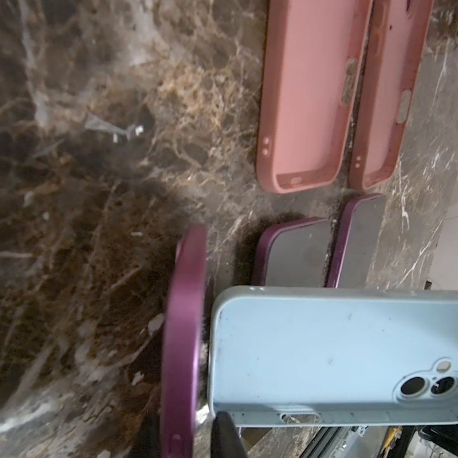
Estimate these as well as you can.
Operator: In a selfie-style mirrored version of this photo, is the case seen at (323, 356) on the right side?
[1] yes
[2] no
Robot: [2]
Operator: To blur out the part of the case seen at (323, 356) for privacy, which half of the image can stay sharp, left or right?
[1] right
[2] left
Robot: [2]
